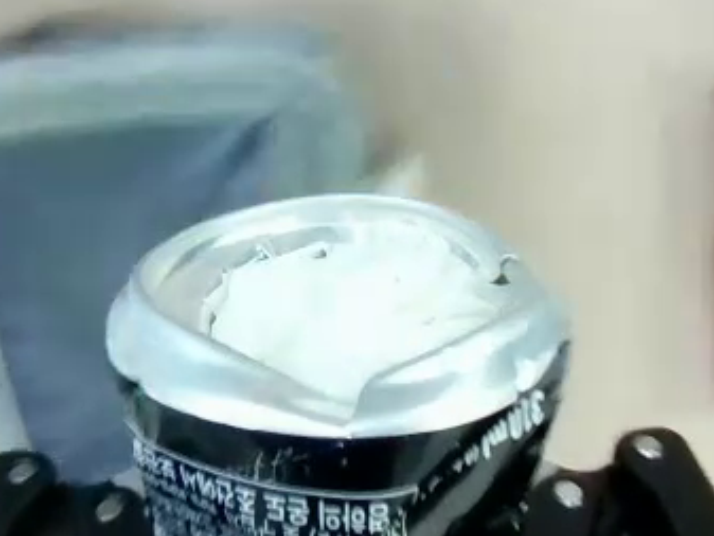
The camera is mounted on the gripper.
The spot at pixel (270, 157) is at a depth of 0.324 m.
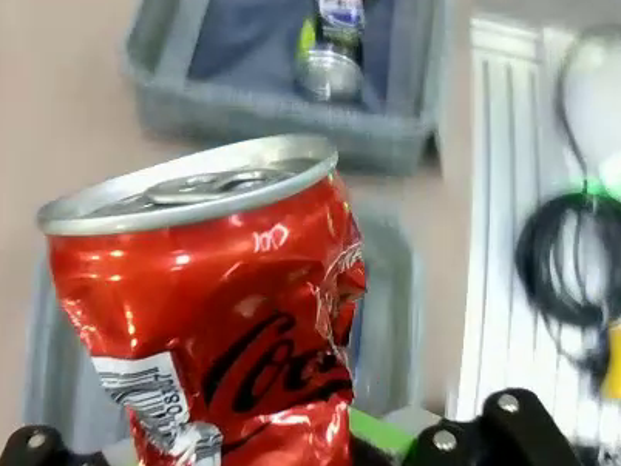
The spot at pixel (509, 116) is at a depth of 0.619 m.
